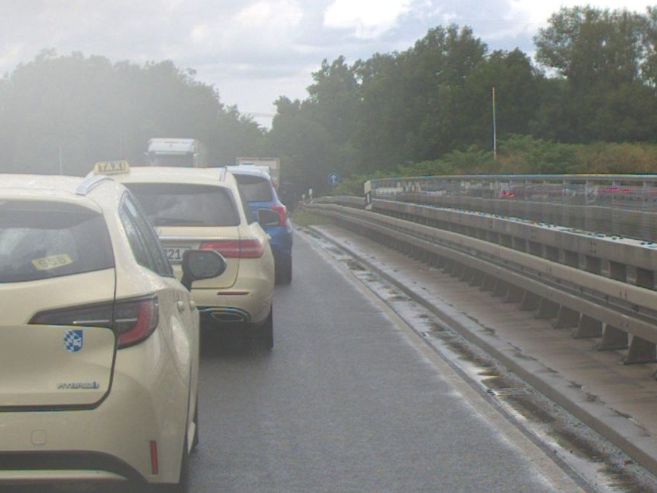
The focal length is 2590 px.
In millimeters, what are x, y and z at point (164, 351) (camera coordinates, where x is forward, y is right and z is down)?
(9726, -616, 395)

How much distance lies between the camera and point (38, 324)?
31.4 ft

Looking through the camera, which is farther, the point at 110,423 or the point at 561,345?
the point at 561,345

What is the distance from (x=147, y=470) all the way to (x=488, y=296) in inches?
707

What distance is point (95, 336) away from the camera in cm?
962

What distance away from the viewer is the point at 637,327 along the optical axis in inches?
670

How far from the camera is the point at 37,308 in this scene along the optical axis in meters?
9.57

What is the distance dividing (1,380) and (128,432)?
0.51m

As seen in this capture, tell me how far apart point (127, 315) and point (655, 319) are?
7353 millimetres

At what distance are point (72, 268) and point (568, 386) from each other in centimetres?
666

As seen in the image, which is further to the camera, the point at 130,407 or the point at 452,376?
the point at 452,376

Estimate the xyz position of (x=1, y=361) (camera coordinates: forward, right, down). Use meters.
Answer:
(9.56, -1.21, 0.42)

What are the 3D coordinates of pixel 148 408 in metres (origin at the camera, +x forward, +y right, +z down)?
(9.63, -0.67, 0.60)

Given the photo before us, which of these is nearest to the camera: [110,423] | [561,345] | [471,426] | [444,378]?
[110,423]

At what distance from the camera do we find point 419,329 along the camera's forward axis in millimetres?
23392

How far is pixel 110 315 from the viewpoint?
967 cm

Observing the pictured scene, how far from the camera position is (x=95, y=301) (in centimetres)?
966

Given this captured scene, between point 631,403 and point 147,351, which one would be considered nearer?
point 147,351

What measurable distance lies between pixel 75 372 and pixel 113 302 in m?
0.31

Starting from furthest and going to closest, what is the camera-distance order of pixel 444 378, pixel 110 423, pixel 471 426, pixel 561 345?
1. pixel 561 345
2. pixel 444 378
3. pixel 471 426
4. pixel 110 423

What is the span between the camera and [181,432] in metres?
9.82

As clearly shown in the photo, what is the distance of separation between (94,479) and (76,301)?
0.66 meters

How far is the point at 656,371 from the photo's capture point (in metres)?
17.6
